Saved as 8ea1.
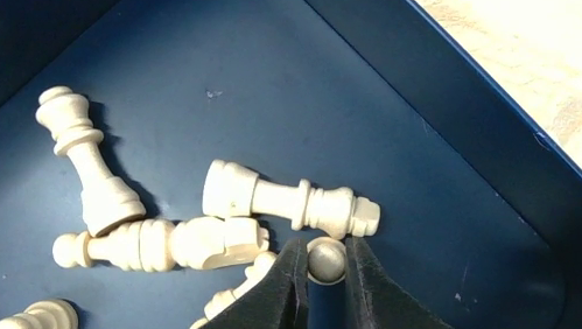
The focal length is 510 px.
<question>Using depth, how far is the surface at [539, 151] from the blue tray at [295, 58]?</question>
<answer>About 3.5 in</answer>
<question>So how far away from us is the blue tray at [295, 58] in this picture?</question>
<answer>About 7.0 in</answer>
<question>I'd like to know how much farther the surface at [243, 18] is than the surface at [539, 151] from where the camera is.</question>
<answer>About 2.4 in</answer>
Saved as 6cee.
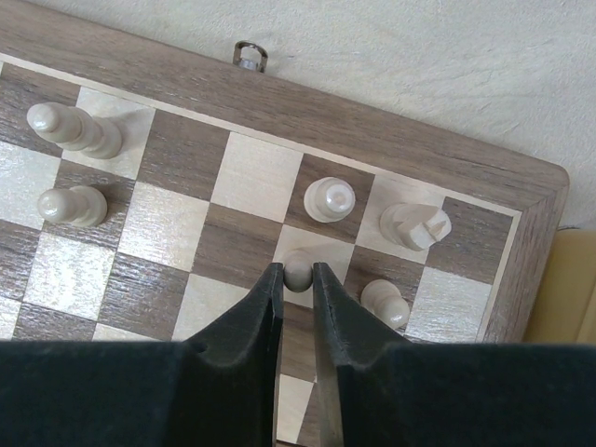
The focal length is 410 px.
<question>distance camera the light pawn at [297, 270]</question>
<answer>About 5.6 in</answer>
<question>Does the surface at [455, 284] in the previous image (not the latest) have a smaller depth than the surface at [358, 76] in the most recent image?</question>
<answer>Yes</answer>
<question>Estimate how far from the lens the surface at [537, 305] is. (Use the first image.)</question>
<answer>About 6.4 in</answer>
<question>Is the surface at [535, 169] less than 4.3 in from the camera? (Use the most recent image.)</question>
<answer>No</answer>
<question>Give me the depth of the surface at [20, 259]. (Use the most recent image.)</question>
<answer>About 6.3 in</answer>
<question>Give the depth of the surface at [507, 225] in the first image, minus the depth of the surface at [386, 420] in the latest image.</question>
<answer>5.0 in</answer>
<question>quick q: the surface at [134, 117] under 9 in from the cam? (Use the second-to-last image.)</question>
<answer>Yes</answer>
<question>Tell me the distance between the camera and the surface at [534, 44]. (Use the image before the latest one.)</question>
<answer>About 7.0 in</answer>
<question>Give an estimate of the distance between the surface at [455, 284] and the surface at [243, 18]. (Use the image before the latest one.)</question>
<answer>About 4.6 in</answer>
